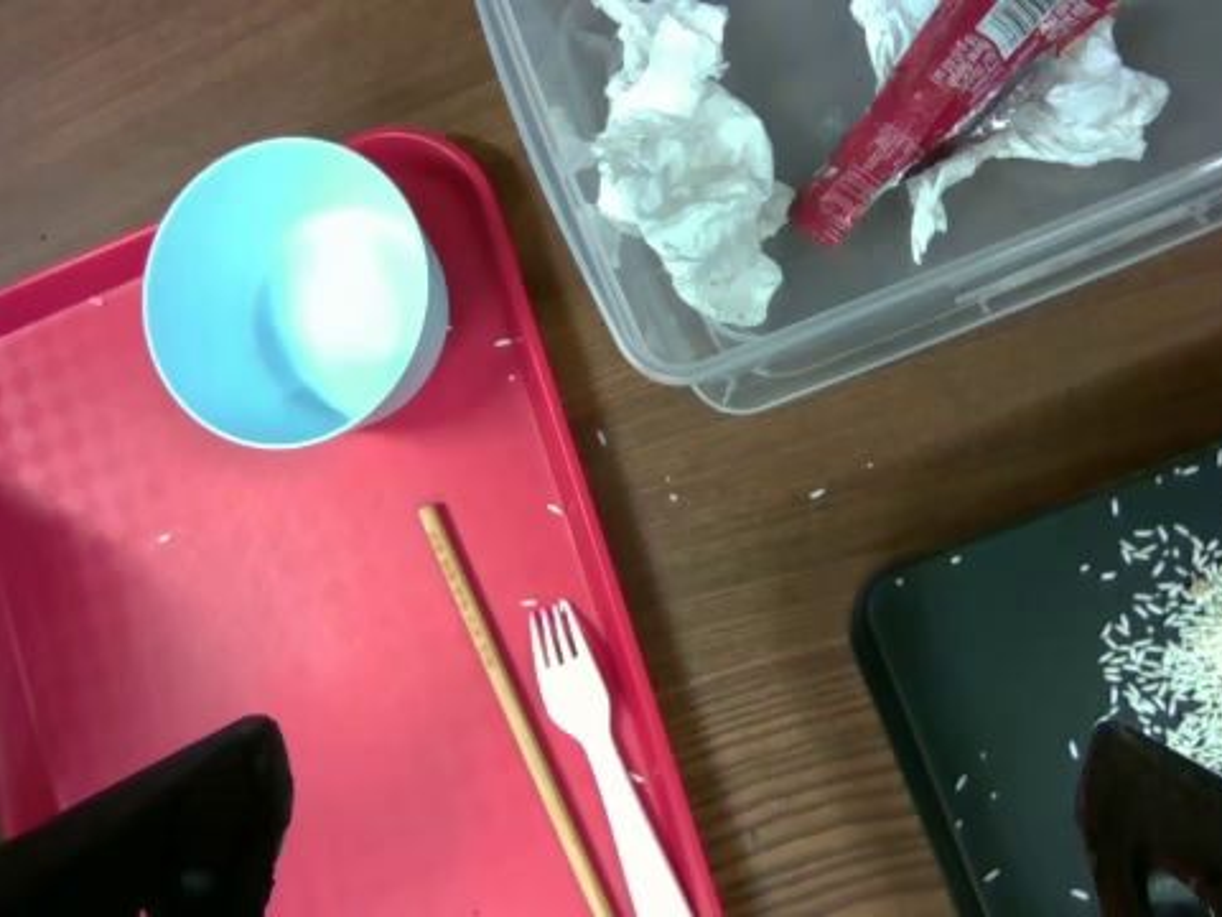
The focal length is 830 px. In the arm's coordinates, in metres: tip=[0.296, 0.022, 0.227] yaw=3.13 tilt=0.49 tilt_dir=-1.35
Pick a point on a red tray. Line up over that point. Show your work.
Red tray: at (194, 584)
Spot straight below the gripper: (760, 573)
Gap right in the picture: about -0.250 m
Gap up in the picture: about -0.009 m
Picture right, in the arm's axes = (cos(yaw), sin(yaw)) = (cos(3.13), sin(3.13)) = (-1.000, 0.012)
Picture up, in the arm's axes = (-sin(yaw), cos(yaw)) = (-0.012, -1.000)
Move = gap right * picture right + gap up * picture up = -0.250 * (-1.000, 0.012) + (-0.009) * (-0.012, -1.000) = (0.250, 0.006) m
Target = tip + move = (0.296, 0.022) + (0.250, 0.006) = (0.546, 0.028) m
Length of the move = sqrt(0.250^2 + 0.006^2) = 0.250 m
Already lined up (within 0.02 m)? 0.250 >= 0.02, so no
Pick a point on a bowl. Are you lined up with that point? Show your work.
Bowl: at (296, 284)
Spot straight below the gripper: (760, 573)
Gap right in the picture: about -0.200 m
Gap up in the picture: about 0.122 m
Picture right, in the arm's axes = (cos(yaw), sin(yaw)) = (cos(3.13), sin(3.13)) = (-1.000, 0.012)
Picture up, in the arm's axes = (-sin(yaw), cos(yaw)) = (-0.012, -1.000)
Move = gap right * picture right + gap up * picture up = -0.200 * (-1.000, 0.012) + 0.122 * (-0.012, -1.000) = (0.199, -0.124) m
Target = tip + move = (0.296, 0.022) + (0.199, -0.124) = (0.495, -0.102) m
Length of the move = sqrt(0.199^2 + (-0.124)^2) = 0.234 m
Lined up (within 0.02 m)? 0.234 >= 0.02, so no
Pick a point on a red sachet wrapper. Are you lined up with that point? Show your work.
Red sachet wrapper: at (981, 39)
Spot straight below the gripper: (760, 573)
Gap right in the picture: about 0.080 m
Gap up in the picture: about 0.192 m
Picture right, in the arm's axes = (cos(yaw), sin(yaw)) = (cos(3.13), sin(3.13)) = (-1.000, 0.012)
Picture up, in the arm's axes = (-sin(yaw), cos(yaw)) = (-0.012, -1.000)
Move = gap right * picture right + gap up * picture up = 0.080 * (-1.000, 0.012) + 0.192 * (-0.012, -1.000) = (-0.082, -0.191) m
Target = tip + move = (0.296, 0.022) + (-0.082, -0.191) = (0.214, -0.169) m
Length of the move = sqrt((-0.082)^2 + (-0.191)^2) = 0.208 m
Lined up (within 0.02 m)? 0.208 >= 0.02, so no
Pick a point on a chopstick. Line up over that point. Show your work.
Chopstick: at (431, 520)
Spot straight below the gripper: (760, 573)
Gap right in the picture: about -0.137 m
Gap up in the picture: about 0.019 m
Picture right, in the arm's axes = (cos(yaw), sin(yaw)) = (cos(3.13), sin(3.13)) = (-1.000, 0.012)
Picture up, in the arm's axes = (-sin(yaw), cos(yaw)) = (-0.012, -1.000)
Move = gap right * picture right + gap up * picture up = -0.137 * (-1.000, 0.012) + 0.019 * (-0.012, -1.000) = (0.137, -0.021) m
Target = tip + move = (0.296, 0.022) + (0.137, -0.021) = (0.433, 0.001) m
Length of the move = sqrt(0.137^2 + (-0.021)^2) = 0.139 m
Already lined up (within 0.02 m)? 0.139 >= 0.02, so no
